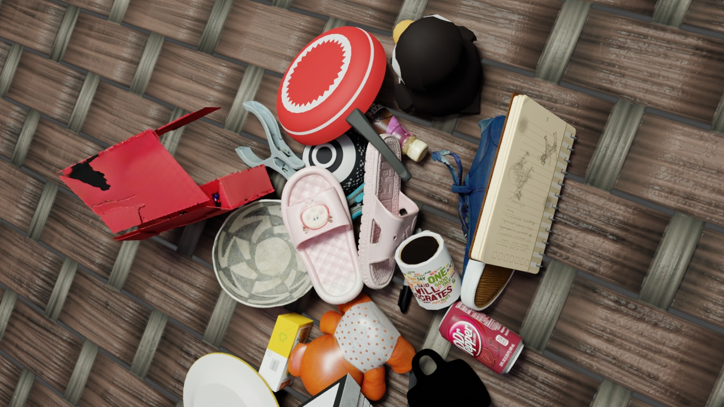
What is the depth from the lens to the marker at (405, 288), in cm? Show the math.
Opposite edges: (420, 228), (401, 313)
Real size across the view ≈ 13.9 cm
Size in pixels = √((420 - 401)² + (313 - 228)²) = 87 px
Focal length ≈ 520 px
Distance = focal length × real size / size in pixels = 520 × 13.9 / 87 = 83.1 cm
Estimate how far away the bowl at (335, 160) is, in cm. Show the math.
Opposite edges: (305, 146), (359, 186)
Real size across the view ≈ 11.2 cm
Size in pixels = √((359 - 305)² + (186 - 146)²) = 67 px
Distance = focal length × real size / size in pixels = 520 × 11.2 / 67 = 86.9 cm
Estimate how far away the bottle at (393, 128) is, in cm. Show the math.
Opposite edges: (369, 108), (424, 158)
Real size across the view ≈ 12.0 cm
Size in pixels = √((424 - 369)² + (158 - 108)²) = 74 px
Distance = focal length × real size / size in pixels = 520 × 12.0 / 74 = 84.3 cm
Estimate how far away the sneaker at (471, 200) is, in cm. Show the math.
Opposite edges: (479, 121), (489, 306)
Real size across the view ≈ 27.6 cm
Size in pixels = √((489 - 479)² + (306 - 121)²) = 185 px
Distance = focal length × real size / size in pixels = 520 × 27.6 / 185 = 77.6 cm
